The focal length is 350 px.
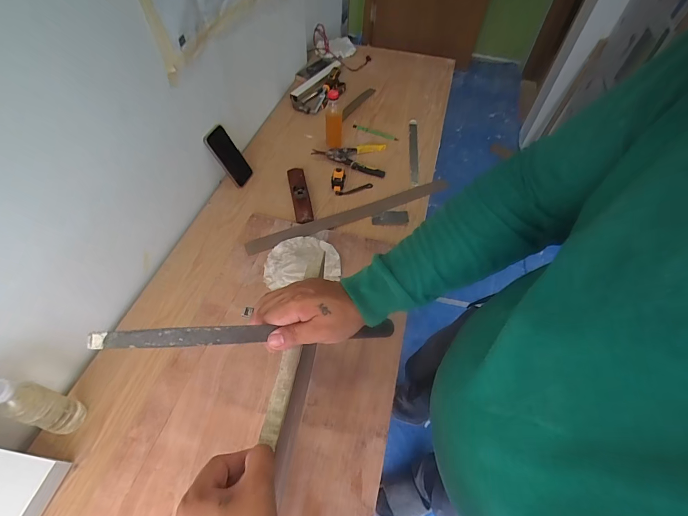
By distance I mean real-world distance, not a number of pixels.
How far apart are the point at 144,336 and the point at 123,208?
0.581 metres

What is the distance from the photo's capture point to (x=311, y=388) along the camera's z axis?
680 mm

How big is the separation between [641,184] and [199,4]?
0.925m

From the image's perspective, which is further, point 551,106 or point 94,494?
point 551,106

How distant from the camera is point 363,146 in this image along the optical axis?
1119 mm

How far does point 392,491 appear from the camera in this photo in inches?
42.75

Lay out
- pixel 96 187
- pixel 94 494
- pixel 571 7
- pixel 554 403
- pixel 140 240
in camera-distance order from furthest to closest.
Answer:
pixel 571 7 > pixel 140 240 > pixel 96 187 > pixel 94 494 > pixel 554 403

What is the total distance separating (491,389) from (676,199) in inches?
6.92

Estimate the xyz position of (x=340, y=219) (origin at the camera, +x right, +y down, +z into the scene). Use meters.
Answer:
(-0.010, -0.103, 0.949)

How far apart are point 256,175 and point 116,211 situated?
1.320 feet

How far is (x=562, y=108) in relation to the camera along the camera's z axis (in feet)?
5.565

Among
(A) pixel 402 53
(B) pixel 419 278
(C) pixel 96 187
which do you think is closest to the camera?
(B) pixel 419 278

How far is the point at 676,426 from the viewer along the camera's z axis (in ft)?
0.534

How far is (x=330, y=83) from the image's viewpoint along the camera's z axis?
131.8 centimetres

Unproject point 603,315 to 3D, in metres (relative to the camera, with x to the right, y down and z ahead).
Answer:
(0.148, 0.032, 0.198)

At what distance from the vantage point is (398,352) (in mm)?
734

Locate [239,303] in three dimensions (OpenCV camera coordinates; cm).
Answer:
(-23.9, 10.3, 79.8)

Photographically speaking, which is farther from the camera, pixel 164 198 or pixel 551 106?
pixel 551 106

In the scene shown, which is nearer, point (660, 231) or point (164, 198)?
point (660, 231)

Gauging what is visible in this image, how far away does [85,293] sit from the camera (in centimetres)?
73.4

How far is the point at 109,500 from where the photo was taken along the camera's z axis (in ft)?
1.878

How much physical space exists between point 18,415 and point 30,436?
93mm

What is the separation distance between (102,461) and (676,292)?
0.805 m
